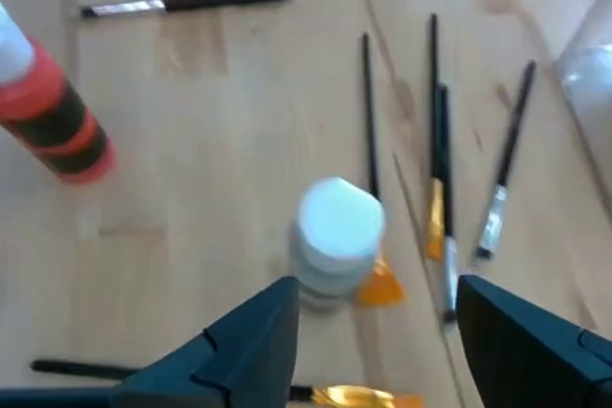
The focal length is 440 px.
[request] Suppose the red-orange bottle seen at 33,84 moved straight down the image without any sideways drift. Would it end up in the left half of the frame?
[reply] Yes
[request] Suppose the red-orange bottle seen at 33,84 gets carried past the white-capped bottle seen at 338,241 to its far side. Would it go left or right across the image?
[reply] Right
